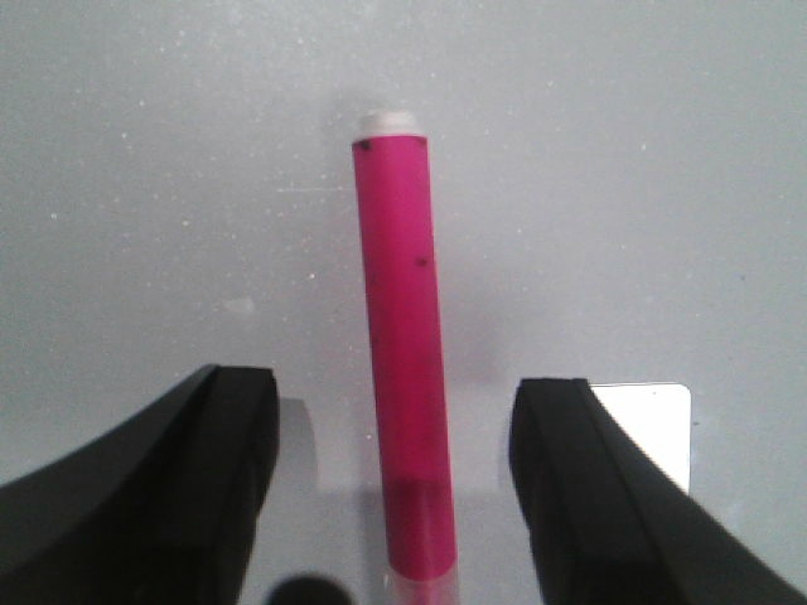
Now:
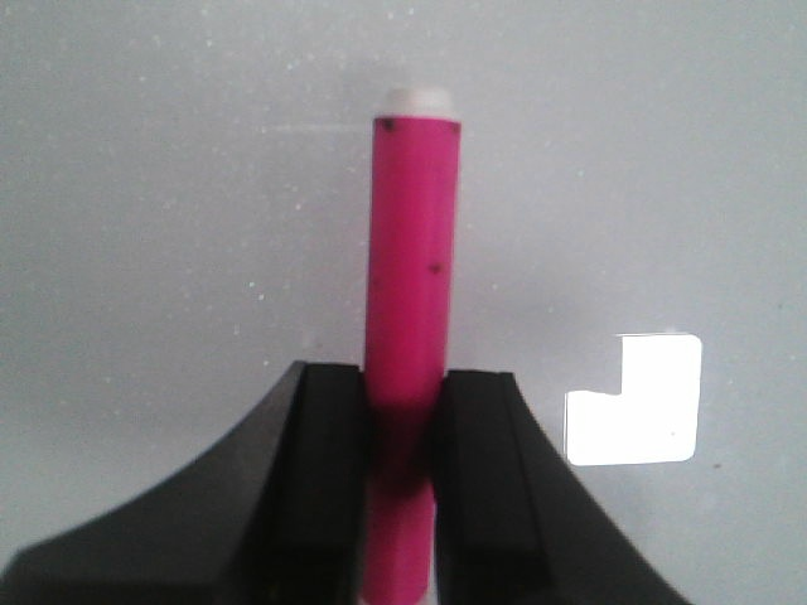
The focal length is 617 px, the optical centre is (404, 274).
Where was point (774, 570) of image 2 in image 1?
[759, 531]
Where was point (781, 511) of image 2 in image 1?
[762, 473]
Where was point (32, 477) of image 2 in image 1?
[84, 435]
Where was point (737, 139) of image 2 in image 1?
[707, 139]
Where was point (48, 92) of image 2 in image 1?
[123, 91]
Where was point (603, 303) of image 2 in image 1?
[597, 280]
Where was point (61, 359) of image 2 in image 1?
[119, 326]
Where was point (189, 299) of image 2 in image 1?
[236, 272]
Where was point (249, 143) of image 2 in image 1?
[293, 137]
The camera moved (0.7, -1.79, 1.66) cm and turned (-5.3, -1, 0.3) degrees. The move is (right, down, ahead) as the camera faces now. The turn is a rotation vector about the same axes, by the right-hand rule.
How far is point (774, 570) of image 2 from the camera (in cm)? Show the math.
In image 1: (759, 531)
Lens distortion: small
Without the rotation = (759, 531) rotated by (5.3, 1, -0.3) degrees = (763, 467)
Shift in y = 467 − 570 = -103 px
Pixels from centre = 467 − 274 = 193 px
Depth = (focal length × move down − pixels from centre × move ahead) ÷ shift = (617 × (-1.79) − 193 × 1.66) ÷ (-103) = (-1104.43 − 320.38) ÷ (-103) = -1424.81 ÷ (-103) = 13.8 cm
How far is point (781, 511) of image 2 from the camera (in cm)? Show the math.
In image 1: (762, 473)
Lens distortion: small
Without the rotation = (762, 473) rotated by (5.3, 1, -0.3) degrees = (768, 411)
Shift in y = 411 − 511 = -100 px
Pixels from centre = 411 − 274 = 137 px
Depth = (focal length × move down − pixels from centre × move ahead) ÷ shift = (617 × (-1.79) − 137 × 1.66) ÷ (-100) = (-1104.43 − 227.42) ÷ (-100) = -1331.85 ÷ (-100) = 13.3 cm
